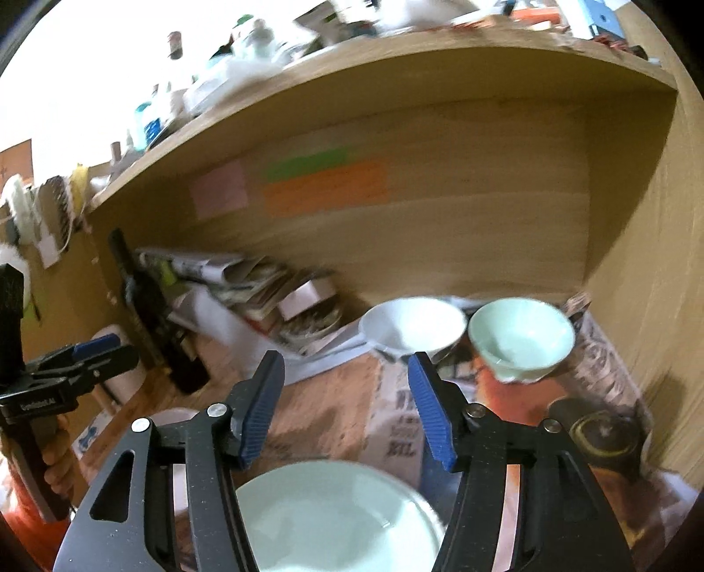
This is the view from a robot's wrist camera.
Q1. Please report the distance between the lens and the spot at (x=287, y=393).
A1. Roughly 34.1 centimetres.

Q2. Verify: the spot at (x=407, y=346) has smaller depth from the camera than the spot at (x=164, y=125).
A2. no

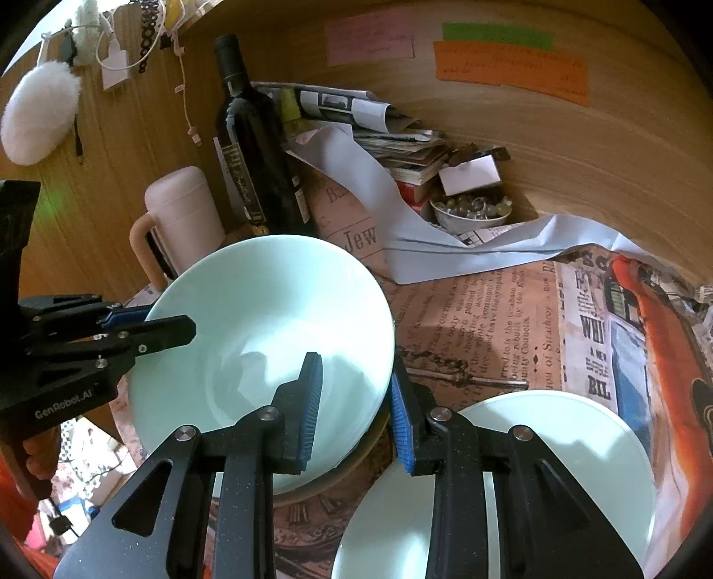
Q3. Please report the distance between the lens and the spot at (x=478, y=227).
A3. Roughly 27.7 centimetres.

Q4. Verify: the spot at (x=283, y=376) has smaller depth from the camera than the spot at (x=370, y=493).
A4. no

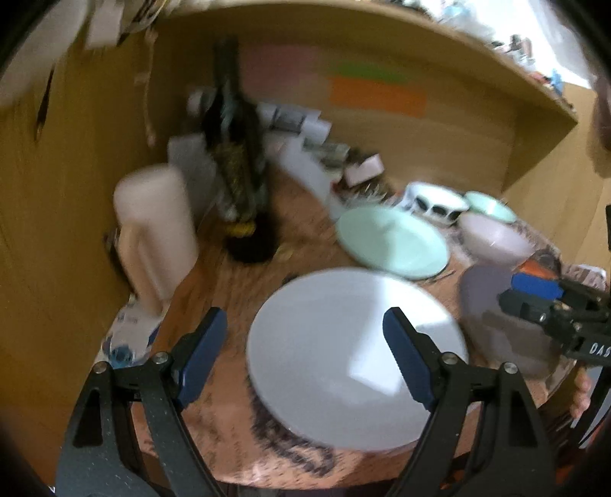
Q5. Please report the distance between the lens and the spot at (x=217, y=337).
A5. Roughly 9.4 centimetres.

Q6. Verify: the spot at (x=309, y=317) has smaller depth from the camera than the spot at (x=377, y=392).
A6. no

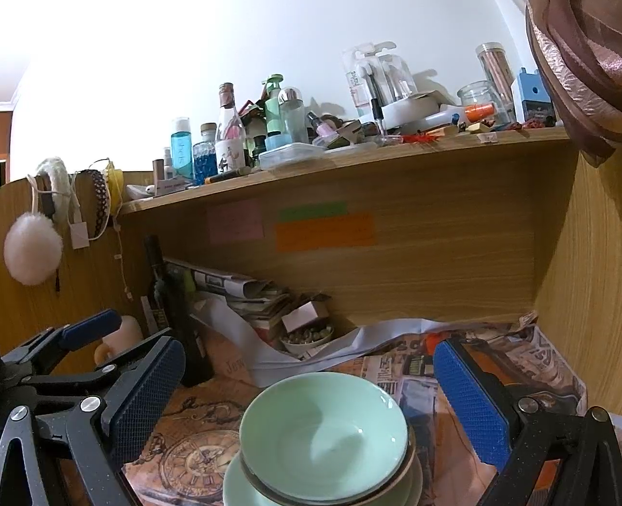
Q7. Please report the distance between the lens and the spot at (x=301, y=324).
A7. Roughly 54.3 centimetres.

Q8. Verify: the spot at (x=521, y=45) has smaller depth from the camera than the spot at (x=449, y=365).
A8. no

